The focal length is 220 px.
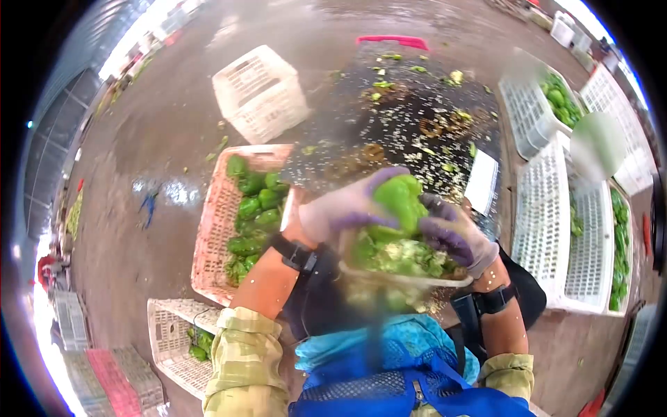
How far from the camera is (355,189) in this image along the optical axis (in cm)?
29.2

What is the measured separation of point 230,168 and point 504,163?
45.83 inches

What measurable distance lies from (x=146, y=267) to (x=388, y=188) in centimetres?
147.2

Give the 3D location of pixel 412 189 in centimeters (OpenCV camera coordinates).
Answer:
(10.0, -4.7, 28.3)

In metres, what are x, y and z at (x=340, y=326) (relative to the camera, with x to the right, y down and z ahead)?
(-0.001, 0.257, 0.488)

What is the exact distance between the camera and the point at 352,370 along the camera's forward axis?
30.5cm

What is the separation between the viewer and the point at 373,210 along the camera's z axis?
273 mm

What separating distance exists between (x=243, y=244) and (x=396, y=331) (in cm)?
62.4

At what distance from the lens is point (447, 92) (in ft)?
1.875

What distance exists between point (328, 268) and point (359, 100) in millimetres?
533

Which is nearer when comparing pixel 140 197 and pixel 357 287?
pixel 357 287

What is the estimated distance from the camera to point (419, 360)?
30.4 centimetres

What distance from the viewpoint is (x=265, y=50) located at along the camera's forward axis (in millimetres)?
824

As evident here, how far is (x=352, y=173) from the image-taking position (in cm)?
53.8

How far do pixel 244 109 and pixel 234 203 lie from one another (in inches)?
15.91

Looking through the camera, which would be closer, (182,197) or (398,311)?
(398,311)

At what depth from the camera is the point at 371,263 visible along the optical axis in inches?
24.01

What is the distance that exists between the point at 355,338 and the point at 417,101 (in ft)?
2.217

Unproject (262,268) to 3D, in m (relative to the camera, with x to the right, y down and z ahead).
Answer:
(-0.098, 0.058, 0.252)

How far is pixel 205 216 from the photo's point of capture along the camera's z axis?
63.7 centimetres
